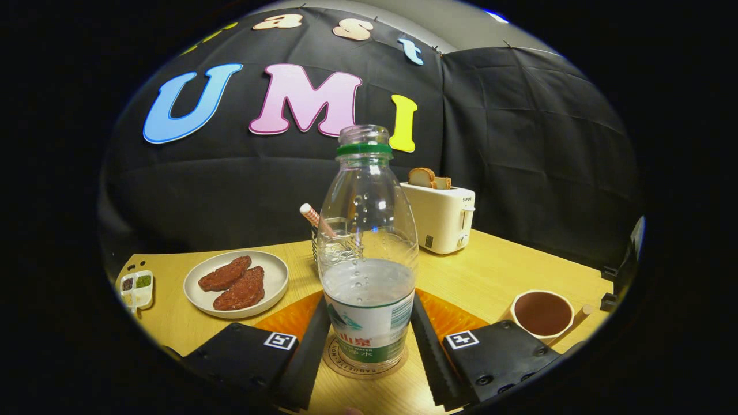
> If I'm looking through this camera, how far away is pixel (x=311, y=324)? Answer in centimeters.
About 8.8cm.
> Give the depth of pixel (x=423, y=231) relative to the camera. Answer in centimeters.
Around 43.3cm.
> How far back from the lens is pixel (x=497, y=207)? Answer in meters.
The depth is 0.844m.
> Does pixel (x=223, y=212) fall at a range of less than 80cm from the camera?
Yes.
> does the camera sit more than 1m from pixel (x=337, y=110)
No.
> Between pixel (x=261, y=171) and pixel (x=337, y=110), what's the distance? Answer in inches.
approx 12.7in
